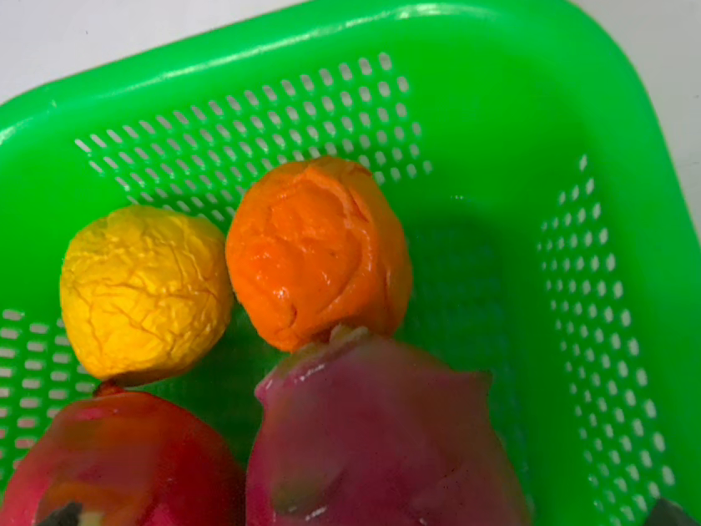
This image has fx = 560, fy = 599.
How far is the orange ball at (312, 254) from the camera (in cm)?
19.9
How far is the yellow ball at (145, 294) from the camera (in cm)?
20.9
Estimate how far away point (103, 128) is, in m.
0.216
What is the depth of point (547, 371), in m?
0.217
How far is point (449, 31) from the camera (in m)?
0.182
